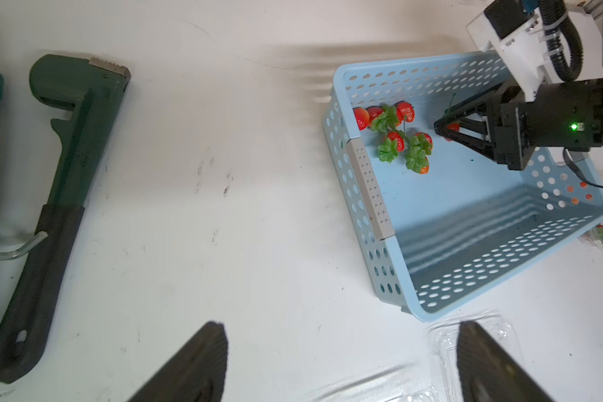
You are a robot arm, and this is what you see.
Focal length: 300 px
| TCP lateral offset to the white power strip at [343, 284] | White power strip not visible. |
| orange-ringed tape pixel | Orange-ringed tape not visible. |
